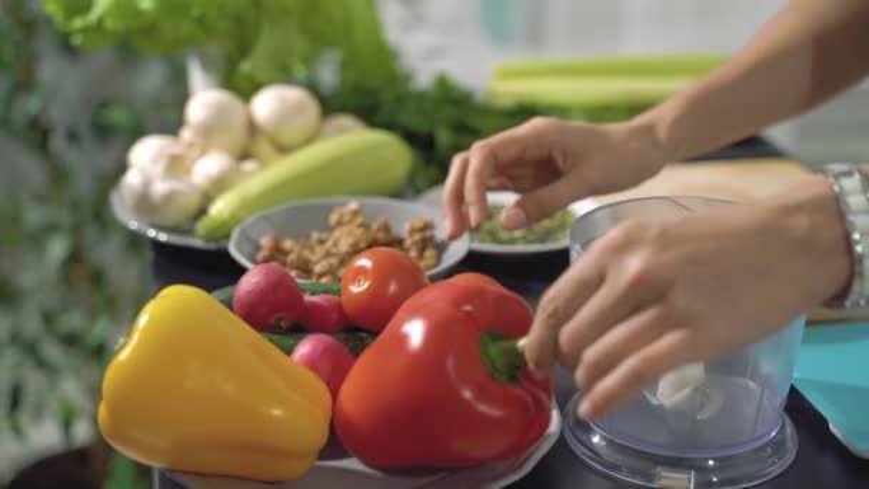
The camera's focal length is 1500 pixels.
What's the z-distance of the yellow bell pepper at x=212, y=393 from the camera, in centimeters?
approximately 65.3 cm

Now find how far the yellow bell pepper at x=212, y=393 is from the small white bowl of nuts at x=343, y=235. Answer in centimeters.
approximately 24.8 cm

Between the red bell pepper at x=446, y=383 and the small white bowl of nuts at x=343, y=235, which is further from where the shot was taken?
the small white bowl of nuts

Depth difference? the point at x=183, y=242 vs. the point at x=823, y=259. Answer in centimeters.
approximately 32.7 cm

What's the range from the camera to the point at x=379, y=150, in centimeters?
approximately 101.3 cm

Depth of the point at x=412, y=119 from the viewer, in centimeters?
approximately 109.1 cm

